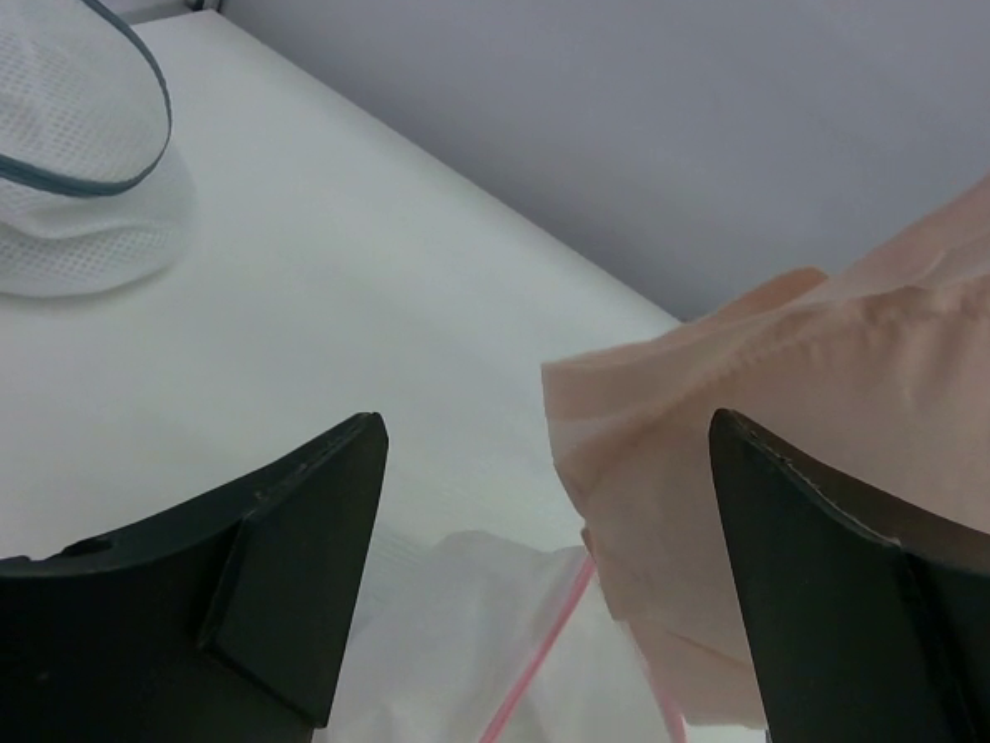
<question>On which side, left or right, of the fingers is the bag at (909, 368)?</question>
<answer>Right</answer>
